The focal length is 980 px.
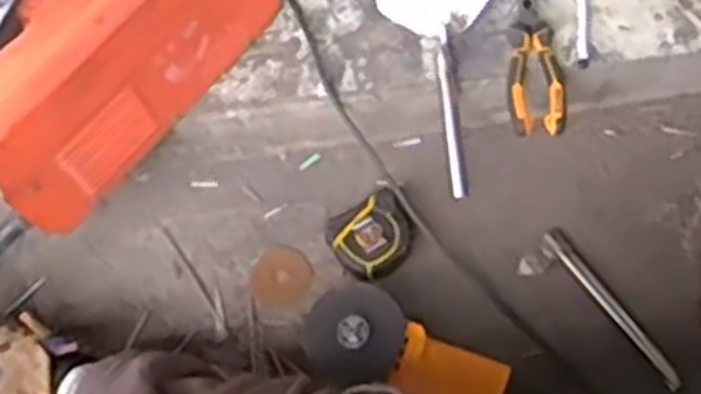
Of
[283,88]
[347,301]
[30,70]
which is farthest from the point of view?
[283,88]

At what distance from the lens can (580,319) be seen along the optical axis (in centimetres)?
97.5

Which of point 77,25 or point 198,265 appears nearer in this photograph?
point 77,25

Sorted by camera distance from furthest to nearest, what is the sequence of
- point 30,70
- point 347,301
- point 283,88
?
point 283,88 > point 347,301 > point 30,70

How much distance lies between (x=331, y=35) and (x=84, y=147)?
0.922 feet

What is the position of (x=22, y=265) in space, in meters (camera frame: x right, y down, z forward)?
(-0.346, 0.070, 1.093)

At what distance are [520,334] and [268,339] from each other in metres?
0.25

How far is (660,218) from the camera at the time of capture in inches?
39.51

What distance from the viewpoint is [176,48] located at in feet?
3.06

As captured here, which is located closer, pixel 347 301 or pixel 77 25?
pixel 77 25

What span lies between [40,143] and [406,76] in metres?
0.36

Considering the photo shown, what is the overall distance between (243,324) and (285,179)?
0.530 ft

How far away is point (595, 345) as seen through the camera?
966mm

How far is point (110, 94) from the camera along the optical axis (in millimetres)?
894

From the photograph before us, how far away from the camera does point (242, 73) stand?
40.58 inches

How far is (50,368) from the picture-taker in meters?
0.93

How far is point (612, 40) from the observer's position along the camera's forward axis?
0.99m

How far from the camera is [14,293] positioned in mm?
1075

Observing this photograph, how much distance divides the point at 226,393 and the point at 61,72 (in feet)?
0.98

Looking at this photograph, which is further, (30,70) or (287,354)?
(287,354)

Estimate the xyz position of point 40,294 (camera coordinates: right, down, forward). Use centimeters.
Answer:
(-32.0, 9.9, 107.2)

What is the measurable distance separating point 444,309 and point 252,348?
0.20 meters

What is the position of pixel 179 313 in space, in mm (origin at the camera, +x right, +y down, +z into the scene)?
(-175, 118, 1052)
